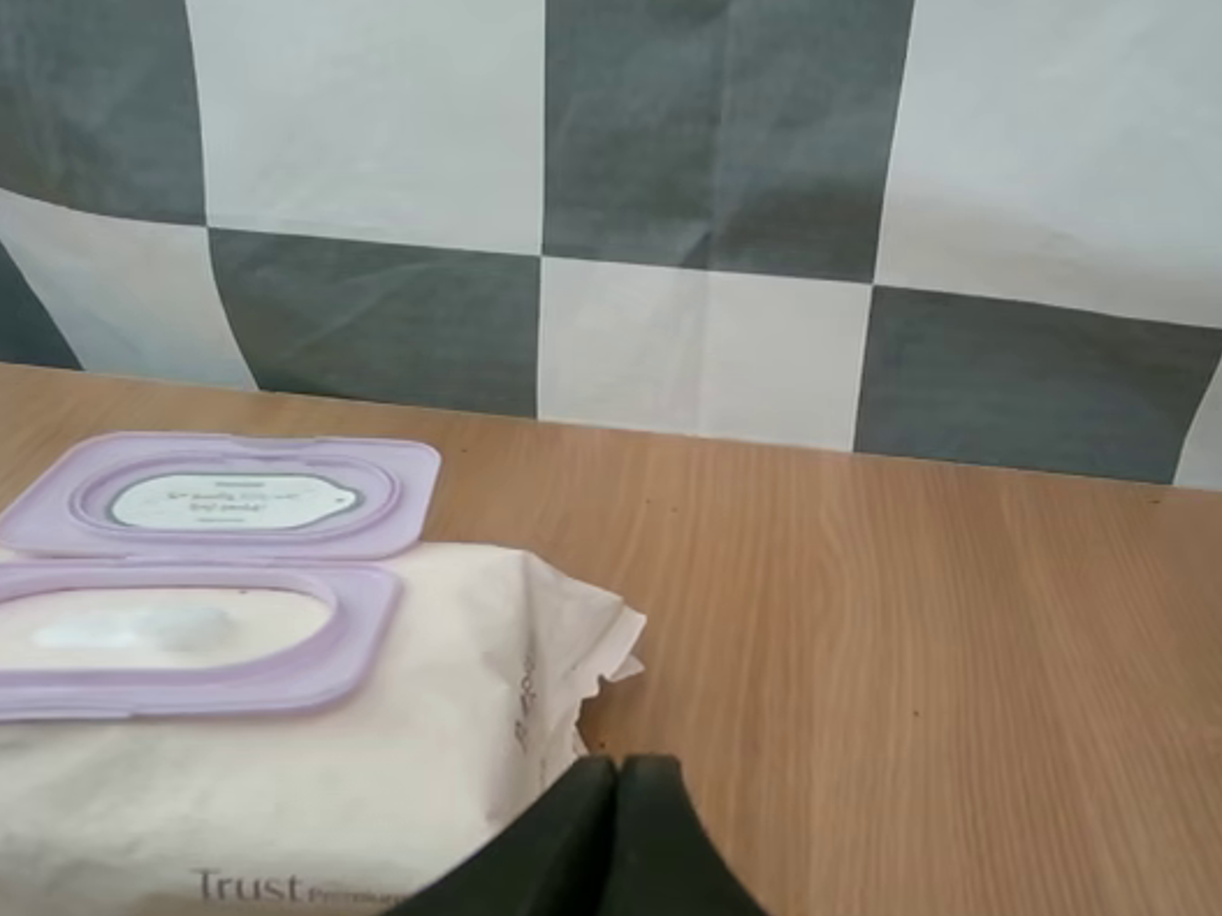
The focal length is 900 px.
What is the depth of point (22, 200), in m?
0.43
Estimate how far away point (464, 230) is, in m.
0.42
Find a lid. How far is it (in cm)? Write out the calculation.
Location: (142, 495)
Edges: (25, 492), (428, 503)
Apparent span = √((428 - 25)² + (503 - 492)²) = 403 px
True span ≈ 11.0 cm
Distance from the camera = focal length × true span / apparent span = 900 × 11.0 / 403 = 24.6 cm
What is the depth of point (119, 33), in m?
0.39
